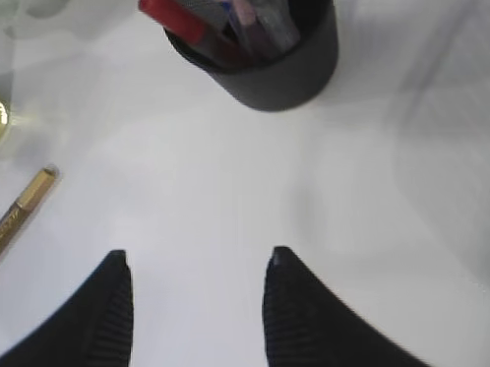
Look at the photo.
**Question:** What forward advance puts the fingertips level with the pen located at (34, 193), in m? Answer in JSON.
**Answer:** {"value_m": 0.218}

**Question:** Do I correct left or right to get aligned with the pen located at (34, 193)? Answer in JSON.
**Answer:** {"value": "left"}

